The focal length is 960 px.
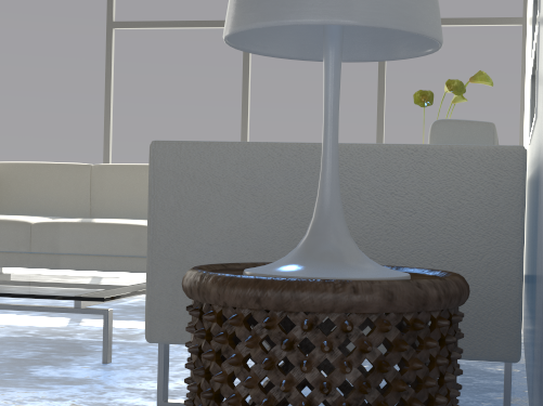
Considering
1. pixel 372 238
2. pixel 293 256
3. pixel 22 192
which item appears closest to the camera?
pixel 293 256

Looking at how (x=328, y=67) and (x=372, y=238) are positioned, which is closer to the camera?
(x=328, y=67)

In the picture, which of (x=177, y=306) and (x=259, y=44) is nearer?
(x=259, y=44)

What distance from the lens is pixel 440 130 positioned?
6.66 ft

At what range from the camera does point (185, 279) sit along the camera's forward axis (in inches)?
57.5

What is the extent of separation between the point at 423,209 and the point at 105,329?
3.77 feet

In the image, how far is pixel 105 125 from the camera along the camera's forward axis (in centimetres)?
704

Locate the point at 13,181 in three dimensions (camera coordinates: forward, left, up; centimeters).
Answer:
(505, 132, 11)

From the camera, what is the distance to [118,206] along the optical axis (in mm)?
4909

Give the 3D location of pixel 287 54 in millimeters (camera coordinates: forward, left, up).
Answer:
(1677, -29, 258)

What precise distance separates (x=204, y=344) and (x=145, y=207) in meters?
3.50

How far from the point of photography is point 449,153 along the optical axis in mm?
1940

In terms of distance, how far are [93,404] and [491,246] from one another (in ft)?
3.13

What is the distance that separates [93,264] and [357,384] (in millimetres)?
3115

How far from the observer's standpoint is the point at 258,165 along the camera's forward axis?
2037 mm

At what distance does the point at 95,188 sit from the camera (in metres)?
4.94

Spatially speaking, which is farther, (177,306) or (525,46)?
(525,46)

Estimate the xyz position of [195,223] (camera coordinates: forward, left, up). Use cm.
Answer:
(207, 16, -4)

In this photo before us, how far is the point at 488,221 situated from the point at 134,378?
107 cm

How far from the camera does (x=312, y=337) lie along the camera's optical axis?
1316mm

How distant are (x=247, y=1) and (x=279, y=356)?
52 cm

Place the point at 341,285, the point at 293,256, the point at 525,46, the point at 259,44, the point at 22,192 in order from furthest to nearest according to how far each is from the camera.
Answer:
1. the point at 525,46
2. the point at 22,192
3. the point at 259,44
4. the point at 293,256
5. the point at 341,285

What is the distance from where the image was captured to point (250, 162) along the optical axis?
2.04 metres
